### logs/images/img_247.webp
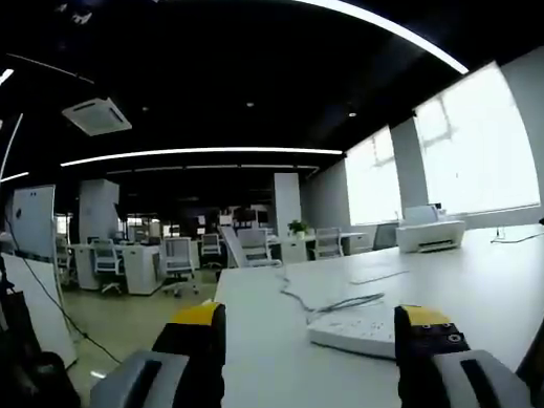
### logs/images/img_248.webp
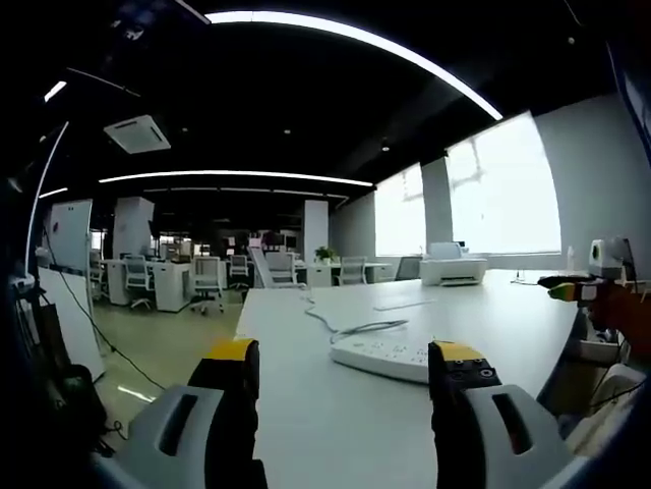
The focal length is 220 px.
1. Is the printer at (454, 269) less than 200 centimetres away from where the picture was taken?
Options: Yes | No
Yes
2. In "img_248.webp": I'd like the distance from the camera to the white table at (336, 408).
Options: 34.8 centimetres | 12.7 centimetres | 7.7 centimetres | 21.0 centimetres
21.0 centimetres
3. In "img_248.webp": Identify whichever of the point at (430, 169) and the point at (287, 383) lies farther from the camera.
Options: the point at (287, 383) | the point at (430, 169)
the point at (430, 169)
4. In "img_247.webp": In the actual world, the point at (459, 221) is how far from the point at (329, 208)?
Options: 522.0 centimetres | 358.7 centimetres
522.0 centimetres
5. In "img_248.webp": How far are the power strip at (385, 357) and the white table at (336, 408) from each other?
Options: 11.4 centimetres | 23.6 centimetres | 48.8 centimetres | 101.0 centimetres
11.4 centimetres
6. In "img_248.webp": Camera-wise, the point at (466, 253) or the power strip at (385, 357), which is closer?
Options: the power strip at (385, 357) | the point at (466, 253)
the power strip at (385, 357)
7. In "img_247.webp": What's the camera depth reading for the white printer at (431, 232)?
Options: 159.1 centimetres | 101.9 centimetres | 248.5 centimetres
101.9 centimetres
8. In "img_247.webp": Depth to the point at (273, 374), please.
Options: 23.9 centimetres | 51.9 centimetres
23.9 centimetres
